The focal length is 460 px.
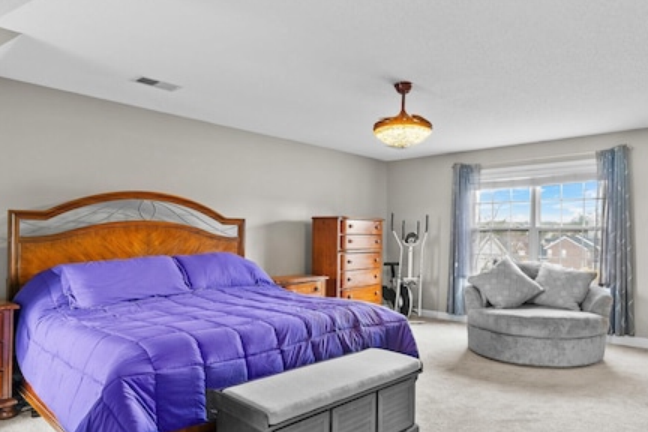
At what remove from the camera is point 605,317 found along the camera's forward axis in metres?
4.35

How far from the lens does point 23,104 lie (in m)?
4.05

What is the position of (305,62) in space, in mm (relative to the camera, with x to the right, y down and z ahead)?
(-126, -1104, 3348)

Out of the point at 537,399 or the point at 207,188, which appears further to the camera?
the point at 207,188

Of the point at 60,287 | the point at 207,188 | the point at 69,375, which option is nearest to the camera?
the point at 69,375

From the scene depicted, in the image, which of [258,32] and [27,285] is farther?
[27,285]

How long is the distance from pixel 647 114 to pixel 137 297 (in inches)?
196

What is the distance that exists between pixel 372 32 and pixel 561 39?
3.90 feet

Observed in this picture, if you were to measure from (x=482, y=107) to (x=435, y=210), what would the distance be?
9.04 ft

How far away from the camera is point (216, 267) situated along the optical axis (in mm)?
4400

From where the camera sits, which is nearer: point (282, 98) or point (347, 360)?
point (347, 360)

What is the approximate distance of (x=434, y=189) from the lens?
6.90 m

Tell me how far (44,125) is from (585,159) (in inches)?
227

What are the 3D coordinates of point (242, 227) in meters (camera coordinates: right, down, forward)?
(-0.91, 0.13, 5.28)

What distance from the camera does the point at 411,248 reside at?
276 inches

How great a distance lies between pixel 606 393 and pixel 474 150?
3816mm

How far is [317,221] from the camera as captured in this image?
619cm

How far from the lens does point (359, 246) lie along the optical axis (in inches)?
245

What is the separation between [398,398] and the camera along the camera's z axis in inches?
100

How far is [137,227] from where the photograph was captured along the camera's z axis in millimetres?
4480

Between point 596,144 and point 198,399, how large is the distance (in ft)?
17.2

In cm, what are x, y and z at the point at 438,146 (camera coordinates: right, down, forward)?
(157, -95, 616)

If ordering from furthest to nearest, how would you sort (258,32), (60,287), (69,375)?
1. (60,287)
2. (258,32)
3. (69,375)
